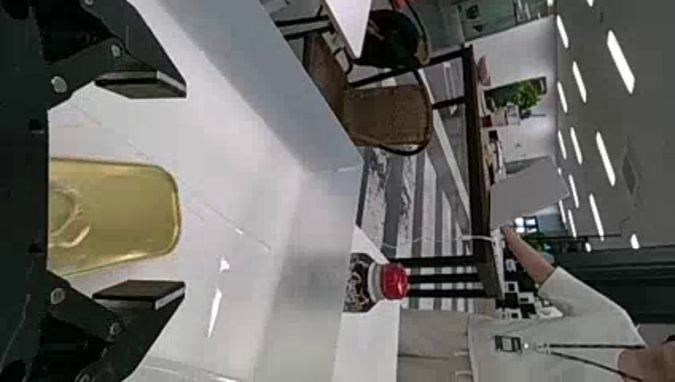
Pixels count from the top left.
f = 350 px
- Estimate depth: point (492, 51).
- roughly 776.9 centimetres
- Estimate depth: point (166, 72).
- roughly 13.8 centimetres
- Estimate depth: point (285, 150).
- roughly 43.2 centimetres
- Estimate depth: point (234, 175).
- roughly 35.0 centimetres
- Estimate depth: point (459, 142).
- roughly 638.0 centimetres
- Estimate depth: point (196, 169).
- roughly 30.8 centimetres
